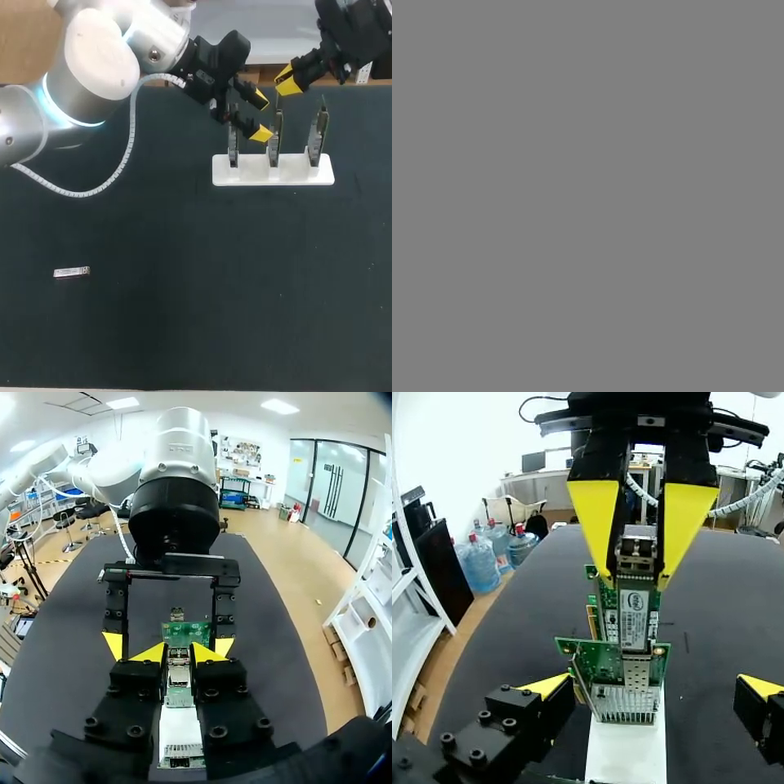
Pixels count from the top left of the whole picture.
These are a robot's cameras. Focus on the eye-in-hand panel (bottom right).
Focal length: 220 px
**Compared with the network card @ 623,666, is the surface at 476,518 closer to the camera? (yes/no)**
no

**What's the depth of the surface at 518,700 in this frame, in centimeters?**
7.4

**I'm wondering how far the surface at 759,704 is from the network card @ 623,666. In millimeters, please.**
82

